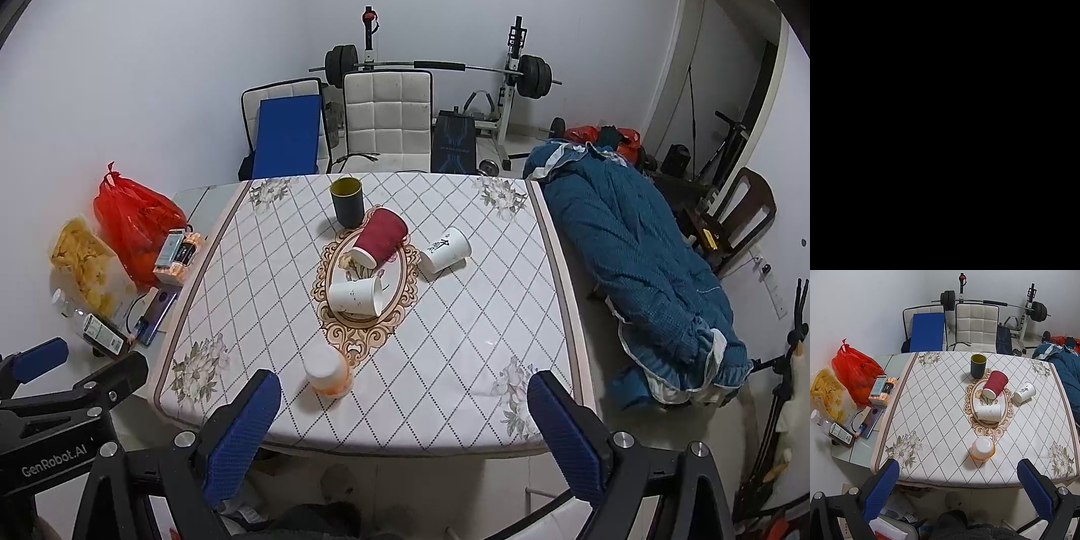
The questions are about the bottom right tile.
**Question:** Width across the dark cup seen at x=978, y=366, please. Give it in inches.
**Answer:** 2.6

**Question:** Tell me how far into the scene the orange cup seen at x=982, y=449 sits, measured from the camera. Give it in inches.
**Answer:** 16.8

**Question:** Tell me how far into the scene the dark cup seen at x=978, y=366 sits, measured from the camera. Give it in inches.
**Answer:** 23.9

